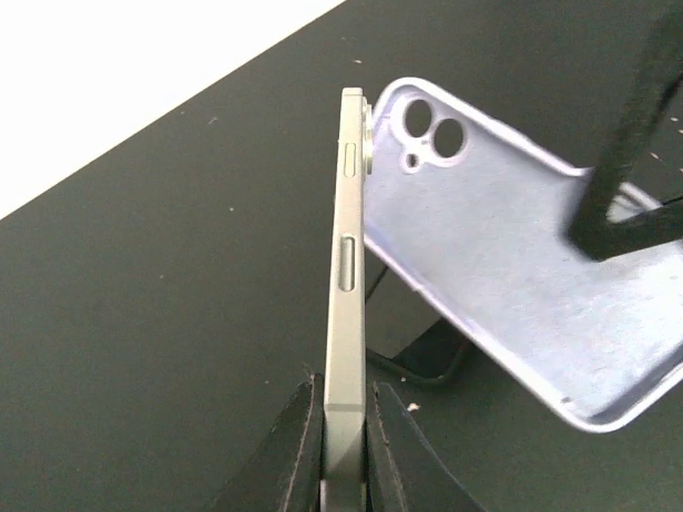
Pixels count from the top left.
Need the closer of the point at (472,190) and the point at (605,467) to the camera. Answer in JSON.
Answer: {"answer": "point at (472,190)"}
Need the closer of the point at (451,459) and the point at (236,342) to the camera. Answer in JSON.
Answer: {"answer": "point at (451,459)"}
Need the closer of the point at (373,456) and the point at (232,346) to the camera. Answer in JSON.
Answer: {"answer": "point at (373,456)"}
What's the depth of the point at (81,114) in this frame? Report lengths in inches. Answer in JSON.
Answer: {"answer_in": 19.6}
